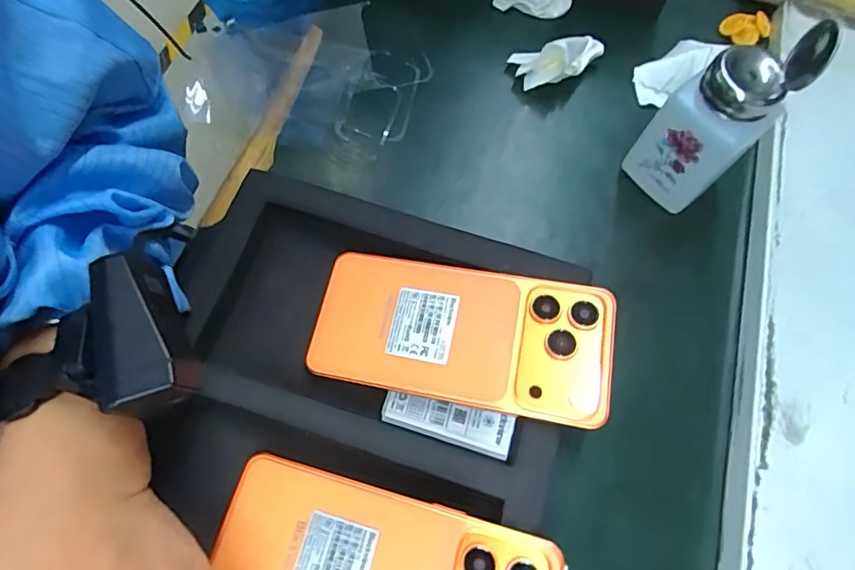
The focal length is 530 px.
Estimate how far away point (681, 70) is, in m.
0.389
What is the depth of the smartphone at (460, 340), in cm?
29.4
